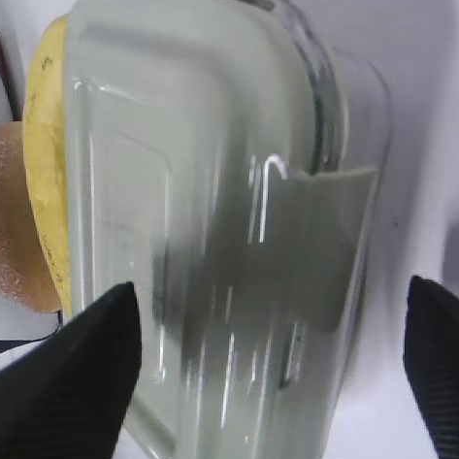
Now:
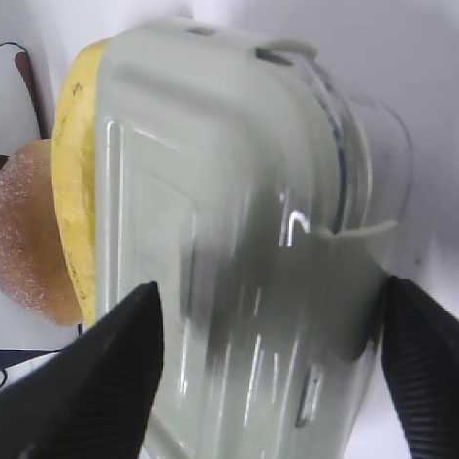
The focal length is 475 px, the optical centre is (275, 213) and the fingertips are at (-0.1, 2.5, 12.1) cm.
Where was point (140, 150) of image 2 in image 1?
[109, 110]
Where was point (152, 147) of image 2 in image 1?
[121, 105]
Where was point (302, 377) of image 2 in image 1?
[283, 338]
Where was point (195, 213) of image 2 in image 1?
[167, 170]
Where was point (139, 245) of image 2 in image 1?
[112, 214]
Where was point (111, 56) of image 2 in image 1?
[77, 15]
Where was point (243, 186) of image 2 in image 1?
[214, 136]
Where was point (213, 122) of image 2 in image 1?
[182, 70]
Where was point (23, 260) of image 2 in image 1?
out of view
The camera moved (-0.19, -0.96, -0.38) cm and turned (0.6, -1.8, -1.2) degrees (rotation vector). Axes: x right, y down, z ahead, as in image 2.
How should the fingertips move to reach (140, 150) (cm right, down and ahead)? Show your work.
Same point in image 1: (109, 110)
Lens distortion: small
Corrected for the turn = (109, 110) rotated by (-0.6, 1.8, 1.2) degrees = (128, 113)
Disparity in y = 113 - 150 = -37 px
Pixels from centre = 113 - 213 = -100 px
Depth = (focal length × move down - pixels from centre × move ahead) / disparity = (475 × (-0.96) - (-100) × (-0.38)) / (-37) = (-456 - 38) / (-37) = -494 / (-37) = 13.4 cm
Right of the camera = (x - centre x) × depth / focal length = (140 - 275) × 13.4 / 475 = -3.8 cm
Down from the camera = (y - centre y) × depth / focal length = (150 - 213) × 13.4 / 475 = -1.8 cm
Offset = (right, down, depth) - fingertips = (-3.8, -1.8, 13.4) - (-0.1, 2.5, 12.1) = (-3.7, -4.3, 1.3) cm
Would the fingertips close on that exact spot? no
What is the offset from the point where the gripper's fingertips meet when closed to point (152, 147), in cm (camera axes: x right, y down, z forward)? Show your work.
Same point in image 1: (121, 105)
Lens distortion: small
Corrected for the turn = (121, 105) rotated by (-0.6, 1.8, 1.2) degrees = (140, 108)
Disparity in y = 108 - 147 = -39 px
Pixels from centre = 108 - 213 = -105 px
Depth = (focal length × move down - pixels from centre × move ahead) / disparity = (475 × (-0.96) - (-105) × (-0.38)) / (-39) = (-456 - 39.9) / (-39) = -495.9 / (-39) = 12.7 cm
Right of the camera = (x - centre x) × depth / focal length = (152 - 275) × 12.7 / 475 = -3.3 cm
Down from the camera = (y - centre y) × depth / focal length = (147 - 213) × 12.7 / 475 = -1.8 cm
Offset = (right, down, depth) - fingertips = (-3.3, -1.8, 12.7) - (-0.1, 2.5, 12.1) = (-3.2, -4.3, 0.6) cm
Would the fingertips close on that exact spot? no
